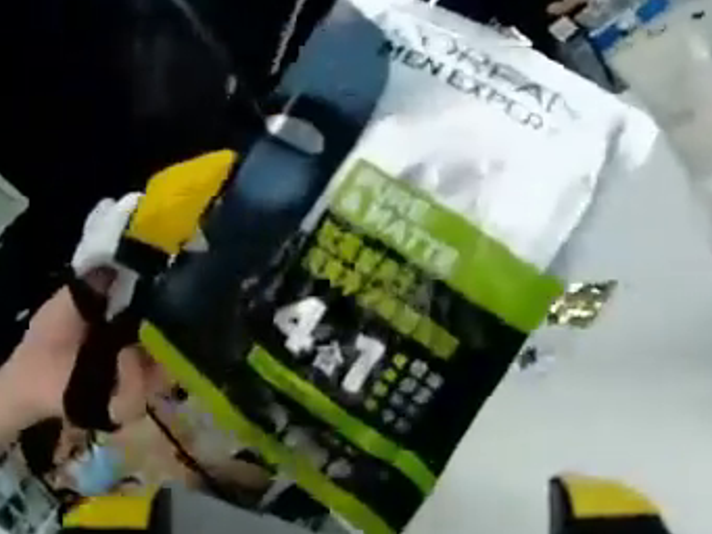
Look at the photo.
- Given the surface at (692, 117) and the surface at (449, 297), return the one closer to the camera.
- the surface at (449, 297)
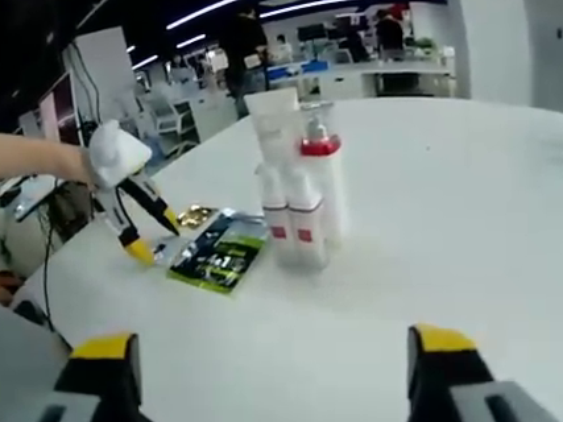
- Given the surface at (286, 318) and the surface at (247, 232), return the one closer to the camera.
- the surface at (286, 318)
